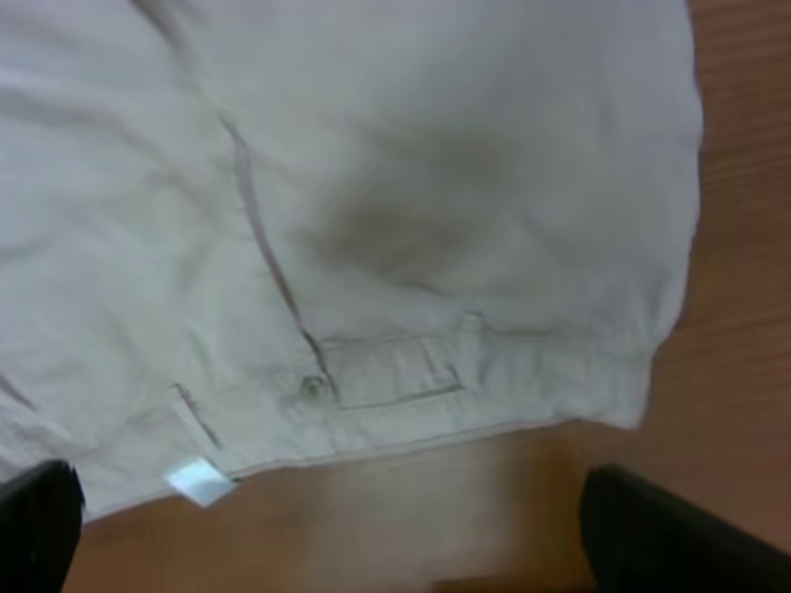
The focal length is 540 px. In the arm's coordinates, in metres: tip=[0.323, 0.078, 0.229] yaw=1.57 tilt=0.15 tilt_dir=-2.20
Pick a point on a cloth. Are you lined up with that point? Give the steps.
Cloth: at (266, 233)
Going straight down, the gripper lands at: (382, 222)
Error right in the picture ≈ -0.070 m
Error up in the picture ≈ -0.009 m
Picture right, in the arm's axes = (cos(yaw), sin(yaw)) = (cos(1.57), sin(1.57)) = (0.001, 1.000)
Picture up, in the arm's axes = (-sin(yaw), cos(yaw)) = (-1.000, 0.001)
Move = error right · picture right + error up · picture up = -0.070 · (0.001, 1.000) + (-0.009) · (-1.000, 0.001) = (0.009, -0.070) m
Goal = tip + move = (0.323, 0.078) + (0.009, -0.070) = (0.332, 0.008) m
Length of the move = √(0.009² + (-0.070)²) = 0.071 m
Lined up (within 0.02 m)? 0.071 ≥ 0.02, so no
